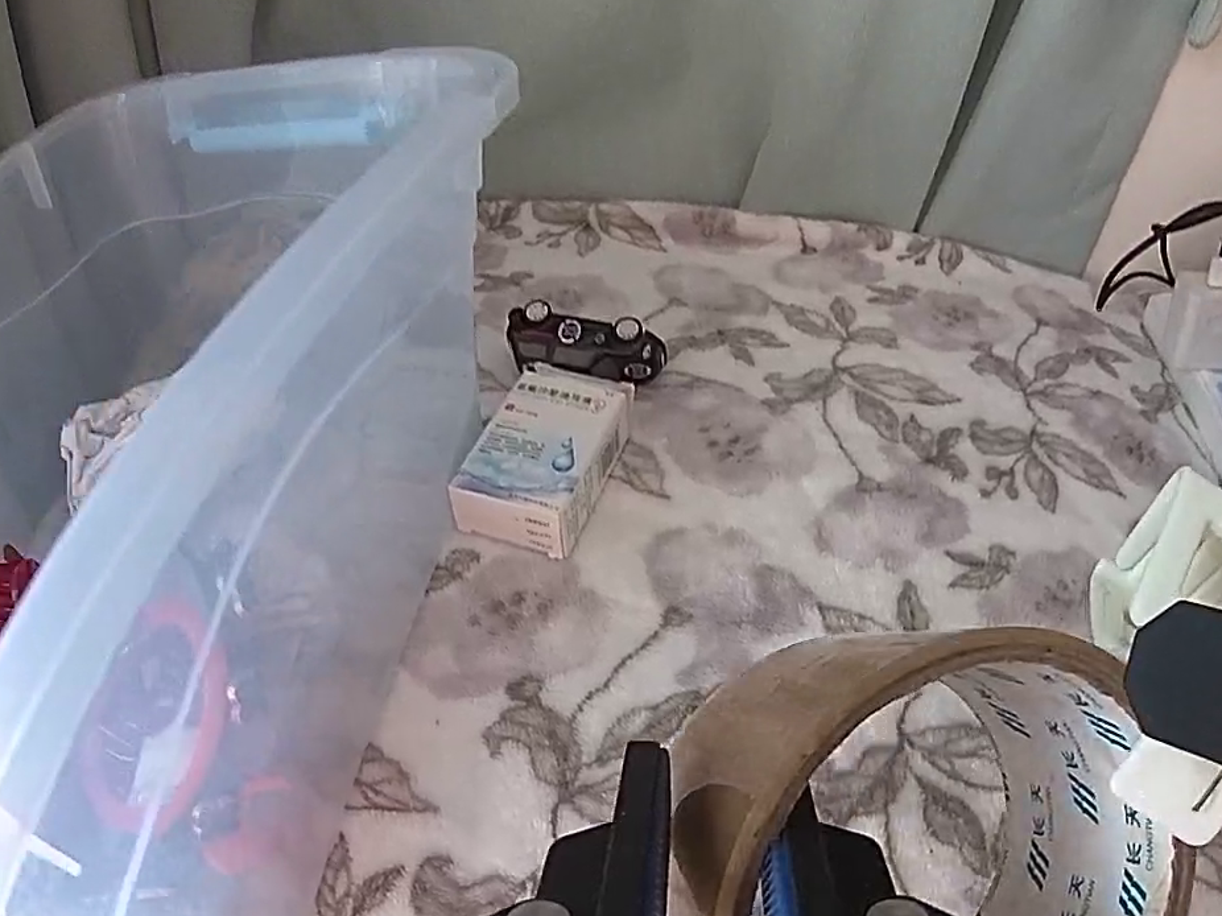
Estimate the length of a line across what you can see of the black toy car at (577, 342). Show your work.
True size ≈ 7.3 cm
Opposite edges: (506, 333), (667, 354)
Size in the image = sqrt((667 - 506)^2 + (354 - 333)^2) = 162 px
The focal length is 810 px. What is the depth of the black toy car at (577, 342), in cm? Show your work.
Depth = focal length * true size / size in the image = 810 * 7.3 / 162 = 36.5 cm
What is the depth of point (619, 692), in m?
0.27
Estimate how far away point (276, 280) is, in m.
0.13
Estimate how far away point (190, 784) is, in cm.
13.5
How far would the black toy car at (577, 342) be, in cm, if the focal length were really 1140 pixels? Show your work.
Depth = focal length * true size / size in the image = 1140 * 7.3 / 162 = 51.4 cm
